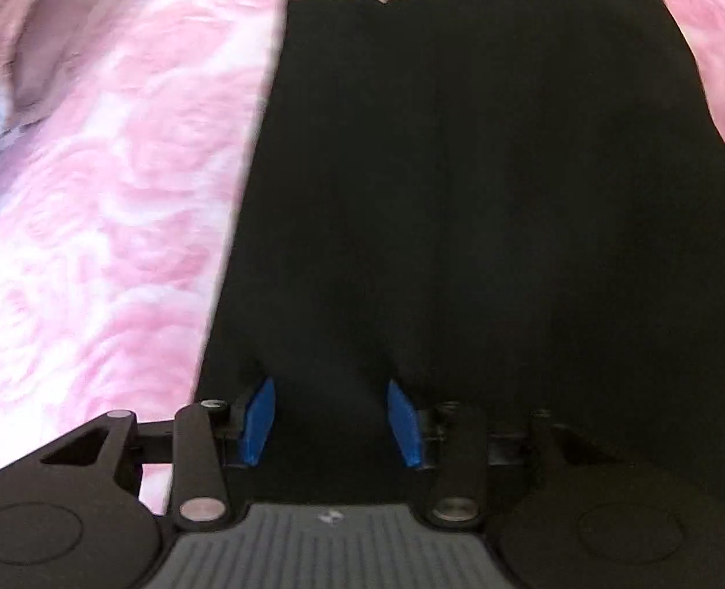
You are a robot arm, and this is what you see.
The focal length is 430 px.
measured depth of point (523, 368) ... 15.7 cm
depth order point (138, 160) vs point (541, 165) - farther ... point (138, 160)
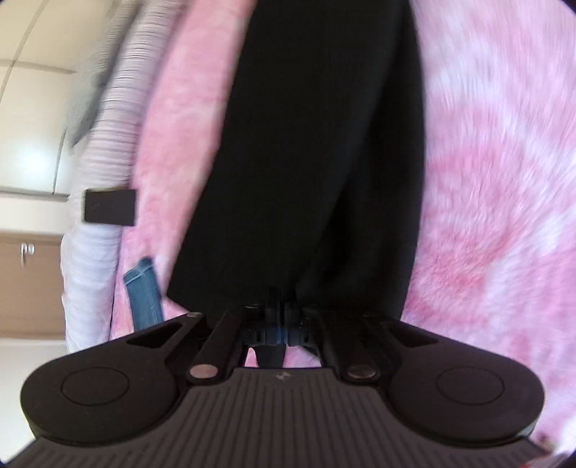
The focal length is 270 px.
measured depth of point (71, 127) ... 57.3 cm
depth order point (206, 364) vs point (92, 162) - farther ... point (92, 162)
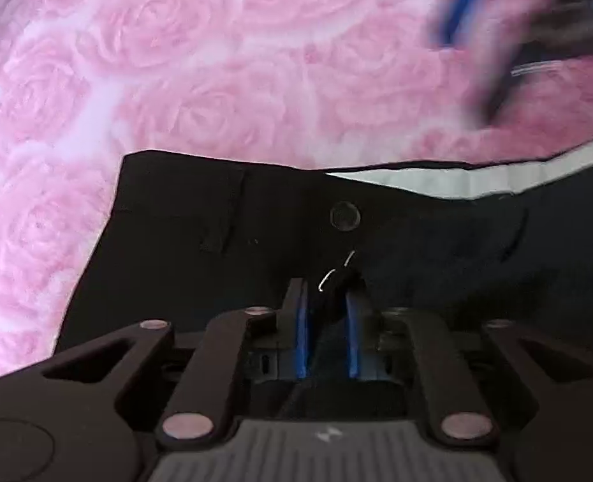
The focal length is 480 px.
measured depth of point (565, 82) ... 24.1 cm
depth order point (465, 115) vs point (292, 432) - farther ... point (465, 115)
